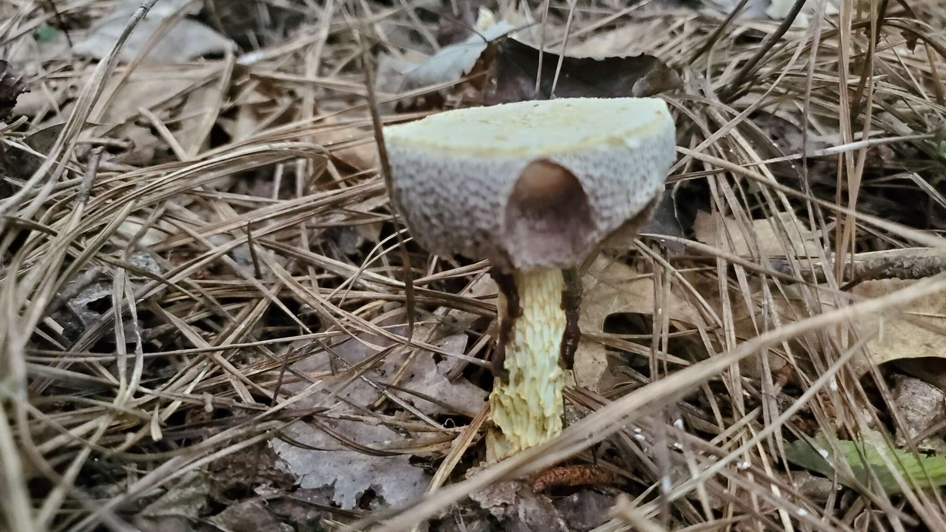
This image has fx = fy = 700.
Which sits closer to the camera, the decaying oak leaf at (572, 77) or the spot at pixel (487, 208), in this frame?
The spot at pixel (487, 208).
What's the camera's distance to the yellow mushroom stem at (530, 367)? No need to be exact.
6 inches.
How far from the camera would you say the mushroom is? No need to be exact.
5 inches.
